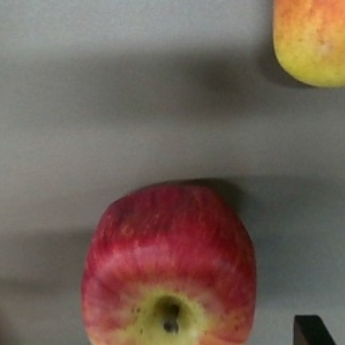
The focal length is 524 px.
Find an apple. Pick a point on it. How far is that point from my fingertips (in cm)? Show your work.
Where the fingertips would meet: pixel (142, 328), depth ≈ 16.4 cm
Apple: pixel (167, 283), depth ≈ 17.4 cm
Ahead = object depth - fingertip depth = 17.4 - 16.4 = 1.0 cm
Right of the fingertips ≈ 0.8 cm
Down from the fingertips ≈ -1.1 cm
Straight-line distance = √(ahead² + right² + down²) = √(1.0² + 0.8² + (-1.1)²) = 1.7 cm
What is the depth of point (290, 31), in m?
0.168
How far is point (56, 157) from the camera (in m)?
0.226
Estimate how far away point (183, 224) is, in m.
0.179
